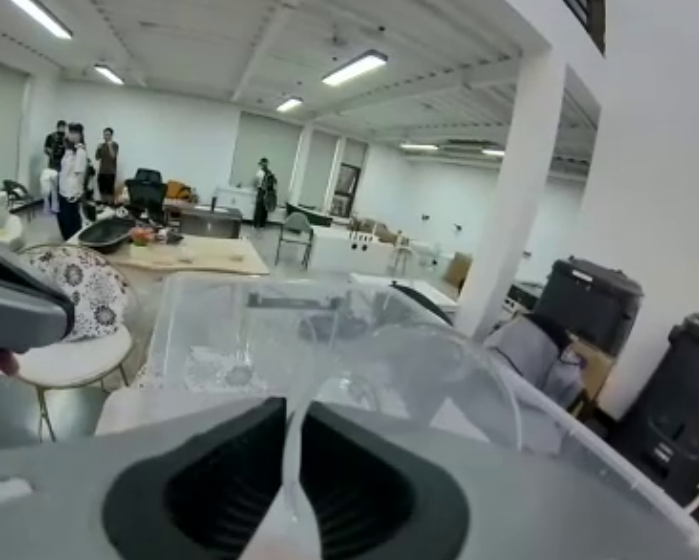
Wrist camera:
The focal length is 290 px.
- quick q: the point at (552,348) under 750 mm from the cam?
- No.
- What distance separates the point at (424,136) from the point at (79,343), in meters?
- 5.766 m.
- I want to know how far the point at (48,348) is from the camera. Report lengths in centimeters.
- 60.7 cm.
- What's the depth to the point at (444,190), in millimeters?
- 5767 mm.
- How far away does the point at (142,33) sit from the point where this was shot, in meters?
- 2.138 m.
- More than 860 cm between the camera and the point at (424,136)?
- No.
